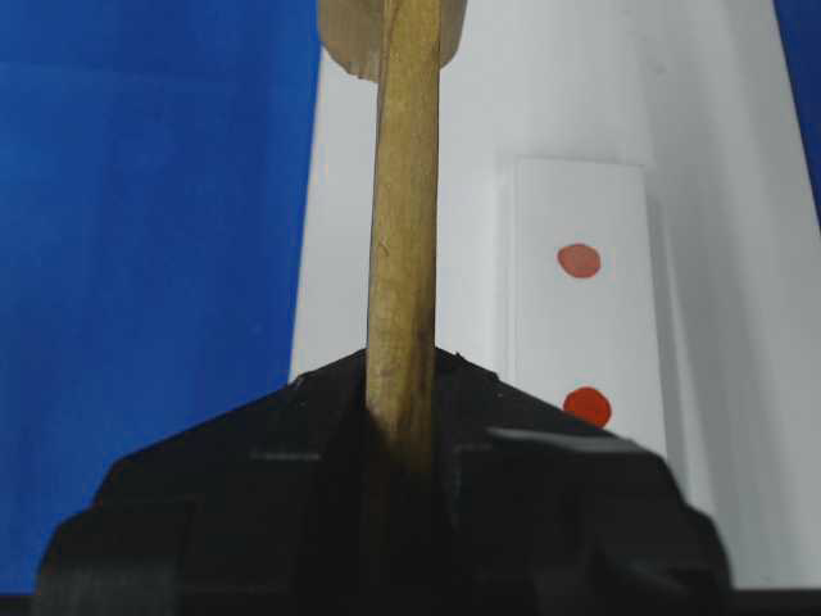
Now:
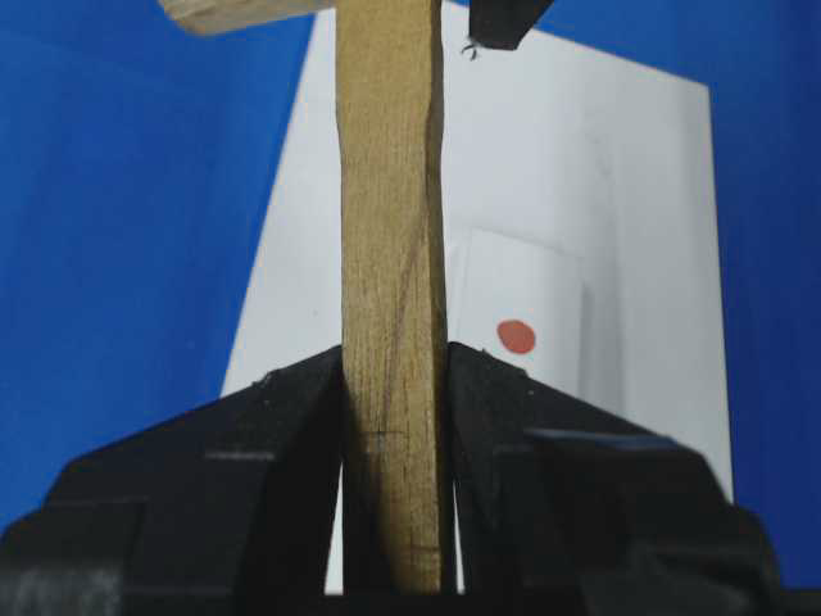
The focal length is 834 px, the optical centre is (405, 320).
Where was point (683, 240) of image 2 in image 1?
[754, 126]
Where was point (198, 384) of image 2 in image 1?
[267, 364]
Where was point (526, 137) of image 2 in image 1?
[565, 52]
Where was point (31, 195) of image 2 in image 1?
[83, 212]
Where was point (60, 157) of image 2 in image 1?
[104, 170]
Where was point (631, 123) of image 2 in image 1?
[680, 12]
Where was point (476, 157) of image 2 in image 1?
[513, 84]
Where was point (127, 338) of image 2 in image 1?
[192, 332]
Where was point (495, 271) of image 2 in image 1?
[547, 198]
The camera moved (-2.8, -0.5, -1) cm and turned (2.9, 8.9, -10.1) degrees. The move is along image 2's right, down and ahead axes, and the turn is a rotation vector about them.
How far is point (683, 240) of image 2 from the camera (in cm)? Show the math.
In image 1: (754, 126)
Lens distortion: small
Without the rotation = (754, 126) rotated by (-2.9, -8.9, 10.1) degrees = (631, 228)
Parallax in x = 631 − 683 = -52 px
Pixels from centre = 631 − 405 = 226 px
Depth = (focal length × move right − pixels from centre × move ahead) ÷ parallax = (834 × (-2.8) − 226 × (-1)) ÷ (-52) = (-2335.2 − (-226)) ÷ (-52) = -2109.2 ÷ (-52) = 40.6 cm
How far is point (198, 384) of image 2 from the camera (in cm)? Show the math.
In image 1: (267, 364)
Lens distortion: small
Without the rotation = (267, 364) rotated by (-2.9, -8.9, 10.1) degrees = (119, 371)
Parallax in x = 119 − 198 = -79 px
Pixels from centre = 119 − 405 = -286 px
Depth = (focal length × move right − pixels from centre × move ahead) ÷ parallax = (834 × (-2.8) − (-286) × (-1)) ÷ (-79) = (-2335.2 − 286) ÷ (-79) = -2621.2 ÷ (-79) = 33.2 cm
